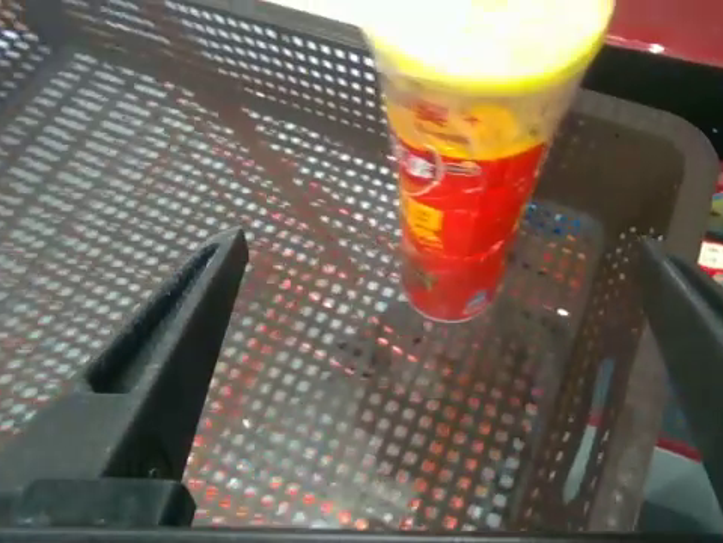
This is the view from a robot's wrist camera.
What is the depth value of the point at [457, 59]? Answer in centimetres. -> Approximately 12.2 centimetres.
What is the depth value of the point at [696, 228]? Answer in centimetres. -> Approximately 24.4 centimetres.
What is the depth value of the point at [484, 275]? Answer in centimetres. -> Approximately 24.0 centimetres.
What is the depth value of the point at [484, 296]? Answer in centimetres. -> Approximately 27.6 centimetres.
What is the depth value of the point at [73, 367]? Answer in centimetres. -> Approximately 32.2 centimetres.
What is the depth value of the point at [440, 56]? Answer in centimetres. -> Approximately 12.2 centimetres.
